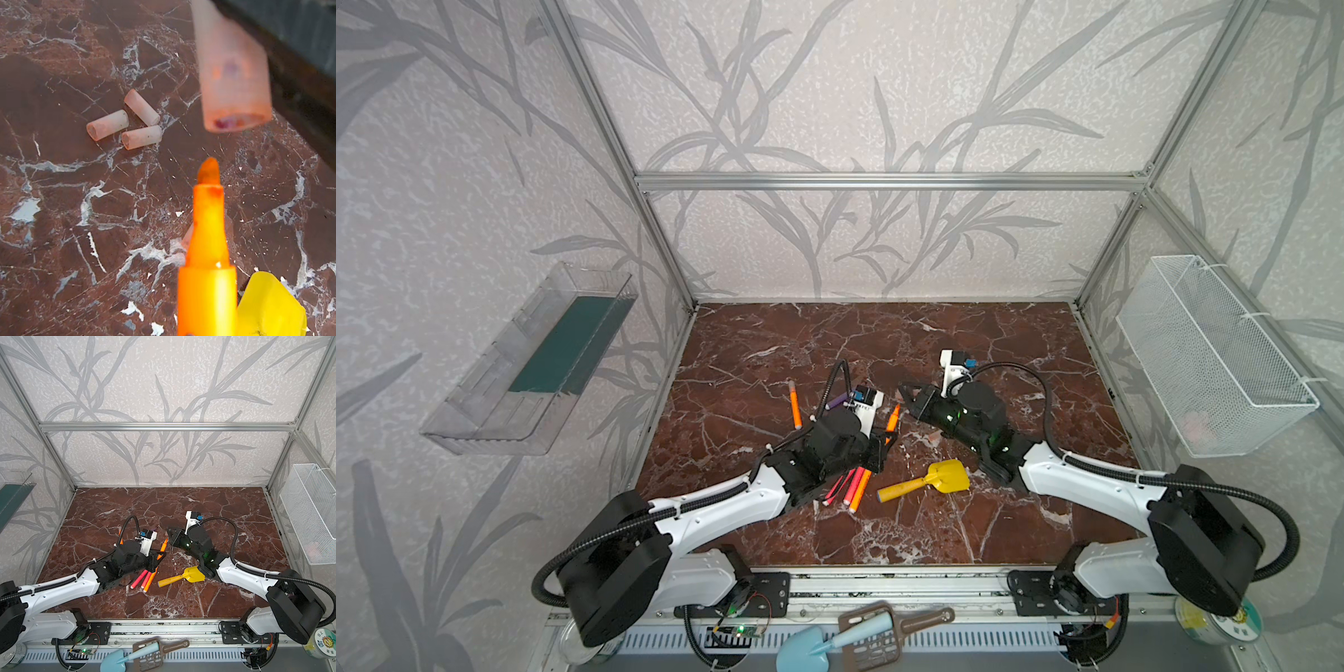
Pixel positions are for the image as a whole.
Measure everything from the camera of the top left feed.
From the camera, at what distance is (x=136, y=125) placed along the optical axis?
31.2 centimetres

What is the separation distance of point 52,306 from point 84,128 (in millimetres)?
144

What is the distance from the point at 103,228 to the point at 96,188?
3.3 centimetres

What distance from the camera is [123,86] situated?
1.093 ft

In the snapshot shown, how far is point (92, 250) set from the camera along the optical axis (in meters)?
0.23

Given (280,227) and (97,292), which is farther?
(280,227)

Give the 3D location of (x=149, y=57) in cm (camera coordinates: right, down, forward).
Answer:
(-1.8, -11.7, 37.3)

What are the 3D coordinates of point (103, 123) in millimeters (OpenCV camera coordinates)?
(-54, -35, 283)

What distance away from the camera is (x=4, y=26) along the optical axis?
319 millimetres

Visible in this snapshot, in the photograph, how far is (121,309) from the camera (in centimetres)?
21.8

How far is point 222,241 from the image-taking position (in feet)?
0.23

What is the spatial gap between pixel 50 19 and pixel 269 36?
0.34 meters

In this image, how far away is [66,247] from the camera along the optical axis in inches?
9.01

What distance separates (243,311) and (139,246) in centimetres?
9.7

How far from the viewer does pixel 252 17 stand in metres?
0.06

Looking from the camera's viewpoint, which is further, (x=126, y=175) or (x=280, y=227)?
(x=280, y=227)

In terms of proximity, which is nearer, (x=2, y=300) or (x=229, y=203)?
(x=2, y=300)
